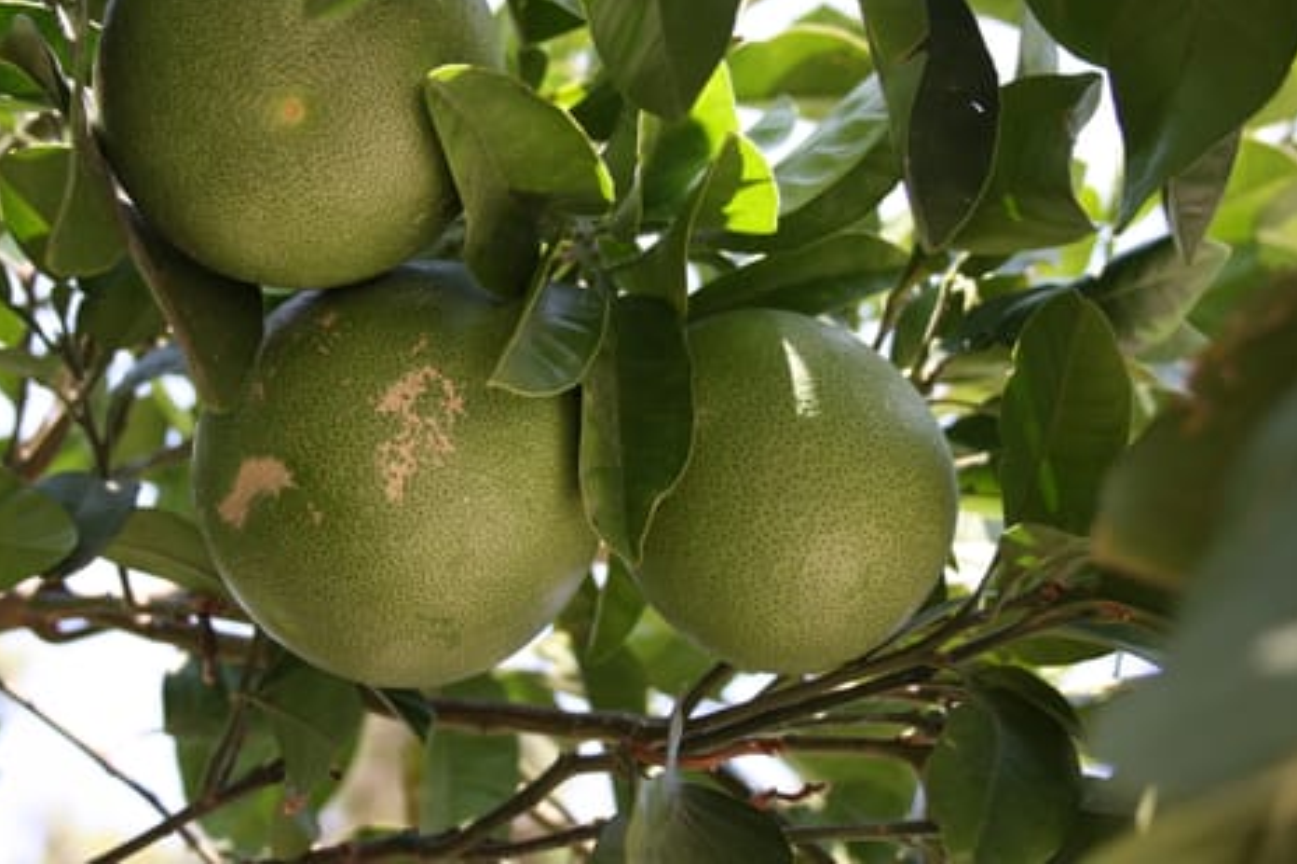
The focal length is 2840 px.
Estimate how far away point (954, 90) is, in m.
0.81
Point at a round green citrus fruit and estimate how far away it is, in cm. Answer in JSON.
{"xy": [395, 482], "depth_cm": 82.3}
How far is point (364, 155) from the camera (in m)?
0.80
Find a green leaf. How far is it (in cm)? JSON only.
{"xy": [635, 420], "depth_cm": 81.7}
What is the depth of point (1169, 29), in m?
0.78
